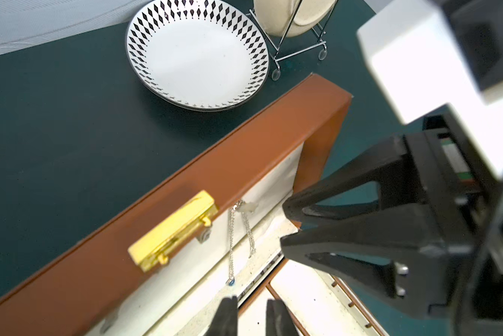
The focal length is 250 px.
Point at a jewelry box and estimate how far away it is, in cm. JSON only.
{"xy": [73, 294], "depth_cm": 8.4}
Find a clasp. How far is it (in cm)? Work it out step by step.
Location: (172, 231)
Opposite edges: (164, 219), (184, 244)
Apparent span = √((184 - 164)² + (244 - 219)²) = 32 px
Actual span ≈ 1.1 cm
Distance = focal length · actual span / apparent span = 250 · 1.1 / 32 = 8.6 cm
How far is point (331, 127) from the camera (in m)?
0.16
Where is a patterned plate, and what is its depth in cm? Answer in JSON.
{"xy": [198, 53], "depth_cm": 40.3}
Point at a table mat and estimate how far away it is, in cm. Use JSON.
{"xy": [14, 127], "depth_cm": 30.4}
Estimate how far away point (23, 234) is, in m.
0.27
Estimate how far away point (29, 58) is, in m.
0.34
